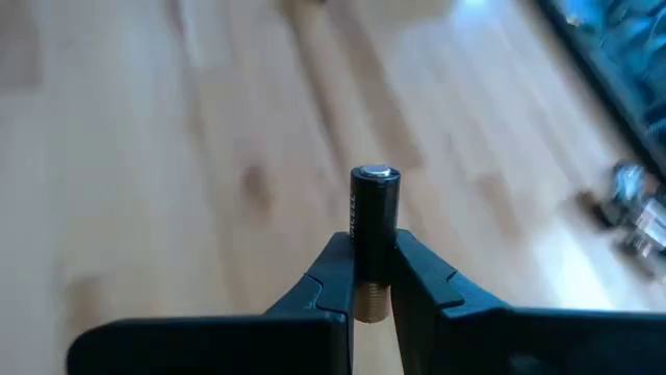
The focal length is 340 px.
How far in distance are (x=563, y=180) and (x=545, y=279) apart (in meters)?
0.123

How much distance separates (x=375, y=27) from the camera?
1.159ft

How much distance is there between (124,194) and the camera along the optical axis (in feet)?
0.673

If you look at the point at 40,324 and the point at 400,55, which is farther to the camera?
the point at 400,55

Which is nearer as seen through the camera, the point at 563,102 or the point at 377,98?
the point at 377,98

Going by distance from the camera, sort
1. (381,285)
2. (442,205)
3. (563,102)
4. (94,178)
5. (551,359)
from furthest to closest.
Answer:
1. (563,102)
2. (442,205)
3. (94,178)
4. (381,285)
5. (551,359)

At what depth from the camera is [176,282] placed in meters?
0.195

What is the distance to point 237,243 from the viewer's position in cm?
21.6

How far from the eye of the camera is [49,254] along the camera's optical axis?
18.0cm

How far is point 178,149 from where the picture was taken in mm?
228

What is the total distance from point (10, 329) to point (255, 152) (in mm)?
161

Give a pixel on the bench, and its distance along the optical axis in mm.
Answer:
[156, 156], 221 mm

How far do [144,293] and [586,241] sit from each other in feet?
1.248

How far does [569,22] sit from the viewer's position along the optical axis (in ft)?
1.565

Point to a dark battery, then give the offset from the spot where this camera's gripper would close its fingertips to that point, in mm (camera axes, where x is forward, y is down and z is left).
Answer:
(375, 224), offset (-17, -8, 1)

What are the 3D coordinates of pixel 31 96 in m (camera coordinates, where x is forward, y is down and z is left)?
(0.210, -0.057, 0.194)

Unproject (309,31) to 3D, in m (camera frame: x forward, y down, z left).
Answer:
(0.318, -0.147, 0.027)

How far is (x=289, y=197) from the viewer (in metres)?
0.242

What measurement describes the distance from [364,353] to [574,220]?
0.860 ft
